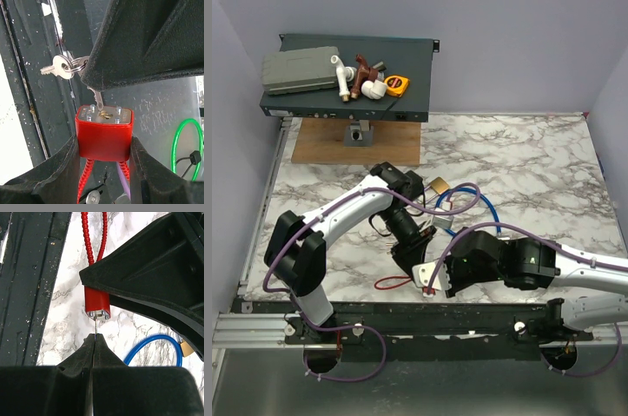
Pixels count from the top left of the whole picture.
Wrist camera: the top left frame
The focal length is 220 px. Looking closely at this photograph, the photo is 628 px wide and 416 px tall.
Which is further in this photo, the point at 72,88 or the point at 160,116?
the point at 160,116

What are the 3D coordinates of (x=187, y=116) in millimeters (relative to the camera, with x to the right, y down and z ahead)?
(247, 42, 601)

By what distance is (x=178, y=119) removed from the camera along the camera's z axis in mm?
566

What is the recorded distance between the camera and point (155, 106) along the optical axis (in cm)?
49.0

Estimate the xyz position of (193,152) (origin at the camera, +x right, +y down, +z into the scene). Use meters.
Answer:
(0.273, 0.150, 0.616)

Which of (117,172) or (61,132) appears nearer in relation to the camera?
(61,132)

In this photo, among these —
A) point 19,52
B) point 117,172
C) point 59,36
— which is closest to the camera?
point 19,52

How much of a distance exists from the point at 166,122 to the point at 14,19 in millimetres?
395

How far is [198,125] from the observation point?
0.63 metres

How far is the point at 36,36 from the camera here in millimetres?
301

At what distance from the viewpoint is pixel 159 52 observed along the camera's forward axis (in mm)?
93

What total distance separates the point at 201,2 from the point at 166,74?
0.03 m

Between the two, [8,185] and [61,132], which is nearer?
[8,185]

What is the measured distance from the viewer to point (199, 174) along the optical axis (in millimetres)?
642

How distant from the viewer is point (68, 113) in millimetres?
333

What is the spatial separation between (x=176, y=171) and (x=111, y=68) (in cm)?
52.6

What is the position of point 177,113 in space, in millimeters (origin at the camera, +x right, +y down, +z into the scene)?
(203, 30, 561)

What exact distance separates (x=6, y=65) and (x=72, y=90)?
9.8 centimetres

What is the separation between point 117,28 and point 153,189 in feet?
0.22

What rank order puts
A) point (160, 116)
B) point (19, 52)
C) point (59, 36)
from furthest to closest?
1. point (160, 116)
2. point (59, 36)
3. point (19, 52)

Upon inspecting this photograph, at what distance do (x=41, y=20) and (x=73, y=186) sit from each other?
265mm

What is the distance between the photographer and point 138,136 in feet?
1.47

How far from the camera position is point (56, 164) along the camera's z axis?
0.308ft
